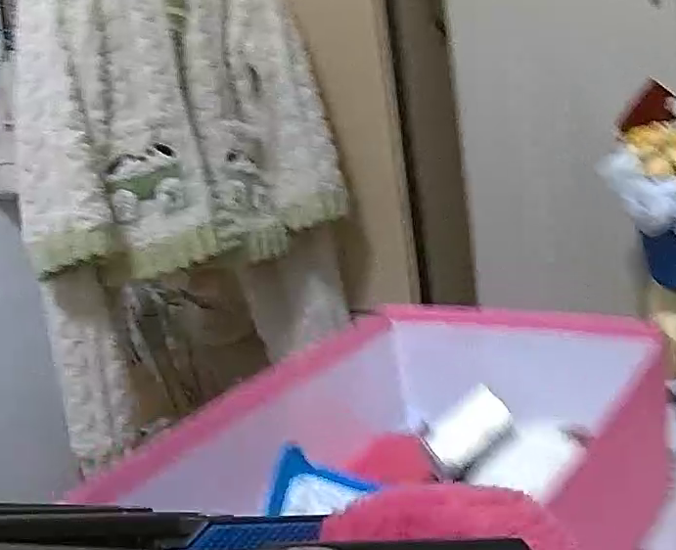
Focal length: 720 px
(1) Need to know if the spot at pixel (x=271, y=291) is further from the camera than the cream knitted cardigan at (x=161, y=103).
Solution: yep
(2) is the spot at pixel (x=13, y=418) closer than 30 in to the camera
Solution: nope
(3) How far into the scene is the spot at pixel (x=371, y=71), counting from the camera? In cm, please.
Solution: approximately 129.9 cm
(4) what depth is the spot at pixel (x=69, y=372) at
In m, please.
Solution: approximately 1.082 m
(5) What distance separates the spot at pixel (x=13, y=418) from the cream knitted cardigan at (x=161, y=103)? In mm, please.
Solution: approximately 877 mm
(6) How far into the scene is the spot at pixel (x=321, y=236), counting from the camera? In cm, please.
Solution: approximately 137.7 cm
